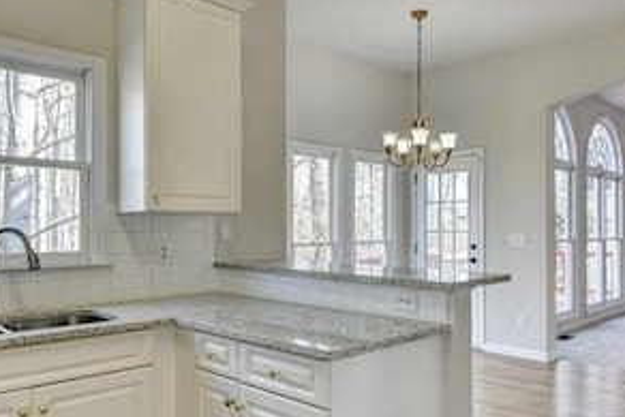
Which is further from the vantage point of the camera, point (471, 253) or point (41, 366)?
point (471, 253)

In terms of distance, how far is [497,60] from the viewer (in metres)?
5.82

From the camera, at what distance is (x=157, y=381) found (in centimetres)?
252

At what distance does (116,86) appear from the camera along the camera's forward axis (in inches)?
120

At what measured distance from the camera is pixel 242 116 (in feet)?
11.9

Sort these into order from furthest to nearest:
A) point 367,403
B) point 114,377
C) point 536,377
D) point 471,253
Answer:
1. point 471,253
2. point 536,377
3. point 114,377
4. point 367,403

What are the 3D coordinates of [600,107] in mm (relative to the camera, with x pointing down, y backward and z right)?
(-1345, -7731, 3890)

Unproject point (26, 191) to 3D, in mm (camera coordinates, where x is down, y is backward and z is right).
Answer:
(-73, -2866, -1287)

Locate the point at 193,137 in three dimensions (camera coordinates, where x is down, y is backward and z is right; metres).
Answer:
(-0.34, -3.00, -0.57)

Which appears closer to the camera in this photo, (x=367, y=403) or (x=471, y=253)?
(x=367, y=403)

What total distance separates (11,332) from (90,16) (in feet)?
5.07

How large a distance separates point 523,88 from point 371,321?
4.09 m

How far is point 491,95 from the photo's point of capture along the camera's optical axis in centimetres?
588

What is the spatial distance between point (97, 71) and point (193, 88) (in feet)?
1.51

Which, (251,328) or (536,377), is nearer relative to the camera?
(251,328)

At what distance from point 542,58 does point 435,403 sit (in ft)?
13.9

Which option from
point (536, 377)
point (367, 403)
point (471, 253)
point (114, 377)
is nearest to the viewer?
point (367, 403)

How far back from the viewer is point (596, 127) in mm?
7811

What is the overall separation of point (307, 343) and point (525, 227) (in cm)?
421

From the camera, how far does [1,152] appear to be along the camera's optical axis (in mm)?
2796

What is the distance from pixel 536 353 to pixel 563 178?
2.52 m

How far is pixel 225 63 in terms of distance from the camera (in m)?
3.12

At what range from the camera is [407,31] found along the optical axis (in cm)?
518
